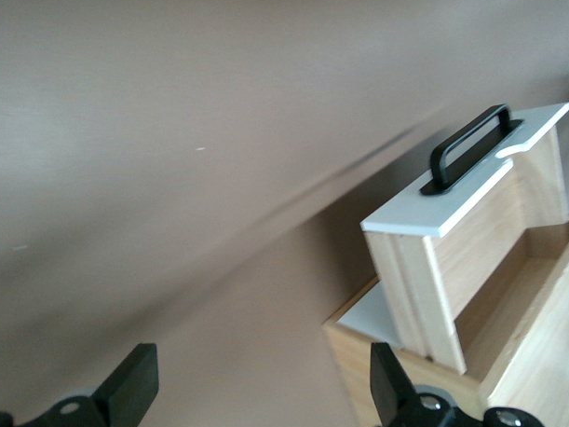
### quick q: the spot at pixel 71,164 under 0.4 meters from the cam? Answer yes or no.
Yes.

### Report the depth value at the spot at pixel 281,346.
432 millimeters.

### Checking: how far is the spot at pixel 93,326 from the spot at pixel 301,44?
361 millimeters.

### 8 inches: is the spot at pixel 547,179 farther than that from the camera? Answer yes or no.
Yes.

